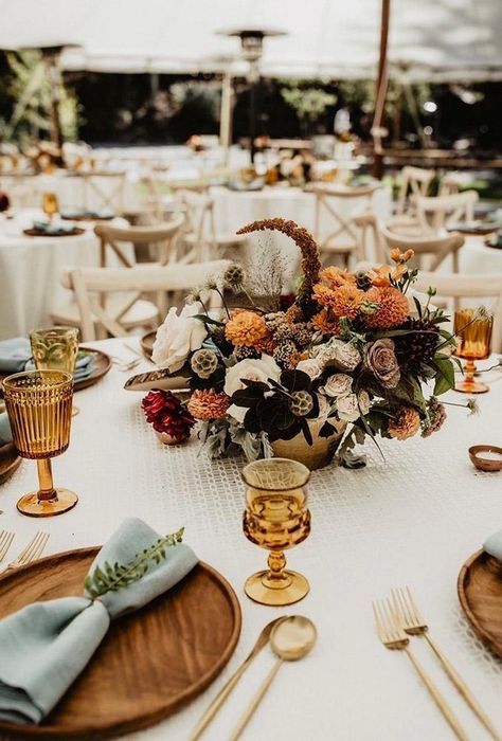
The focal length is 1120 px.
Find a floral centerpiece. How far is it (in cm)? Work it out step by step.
Location: (311, 359)
Edge pixels: (159, 365), (453, 348)
Size in pixels = √((453 − 159)² + (365 − 348)²) = 294 px
Actual size ≈ 39.1 cm
Distance from the camera = focal length × actual size ÷ size in pixels = 1120 × 39.1 ÷ 294 = 149.0 cm
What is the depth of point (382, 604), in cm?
126.2
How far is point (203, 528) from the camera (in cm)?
143.6
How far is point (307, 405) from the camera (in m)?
1.43
